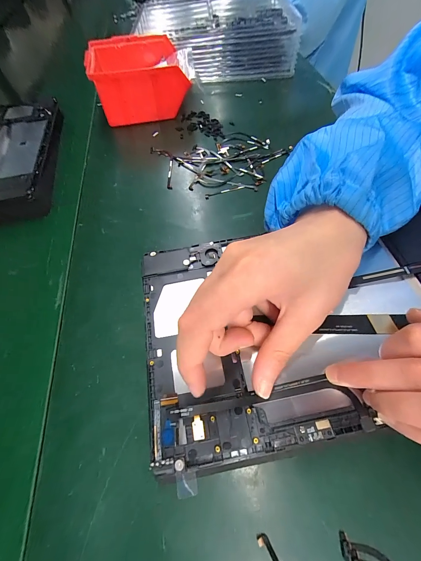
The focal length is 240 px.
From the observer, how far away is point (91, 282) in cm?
22.8

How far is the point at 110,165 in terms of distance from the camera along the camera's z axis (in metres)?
0.32

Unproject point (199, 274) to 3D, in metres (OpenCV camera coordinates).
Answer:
(-0.009, -0.005, 0.197)

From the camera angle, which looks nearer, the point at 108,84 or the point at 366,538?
the point at 366,538

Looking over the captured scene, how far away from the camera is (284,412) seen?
0.469 feet

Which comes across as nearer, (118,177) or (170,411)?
(170,411)

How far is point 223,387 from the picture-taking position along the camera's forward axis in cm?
15.2

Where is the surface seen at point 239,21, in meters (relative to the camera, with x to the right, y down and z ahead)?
(0.046, -0.410, 0.387)

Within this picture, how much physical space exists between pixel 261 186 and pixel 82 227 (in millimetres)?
203

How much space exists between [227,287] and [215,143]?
28.3 cm

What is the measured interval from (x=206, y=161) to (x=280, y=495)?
0.33 m

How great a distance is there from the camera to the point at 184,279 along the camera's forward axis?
7.69 inches

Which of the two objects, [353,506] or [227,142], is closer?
[353,506]

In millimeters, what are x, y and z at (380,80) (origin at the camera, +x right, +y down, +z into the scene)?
(151, -177, 217)

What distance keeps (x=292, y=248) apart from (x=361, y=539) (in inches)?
6.33

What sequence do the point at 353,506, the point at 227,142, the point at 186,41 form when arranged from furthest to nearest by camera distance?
1. the point at 186,41
2. the point at 227,142
3. the point at 353,506

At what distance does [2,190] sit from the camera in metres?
0.27

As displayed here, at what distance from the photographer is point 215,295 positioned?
4.56 inches

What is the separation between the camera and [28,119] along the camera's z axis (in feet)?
1.14

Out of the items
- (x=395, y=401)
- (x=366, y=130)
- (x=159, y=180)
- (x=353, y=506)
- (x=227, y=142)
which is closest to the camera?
(x=395, y=401)

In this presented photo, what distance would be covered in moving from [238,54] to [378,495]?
548mm

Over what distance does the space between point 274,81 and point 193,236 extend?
1.171ft

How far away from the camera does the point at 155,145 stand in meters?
0.33
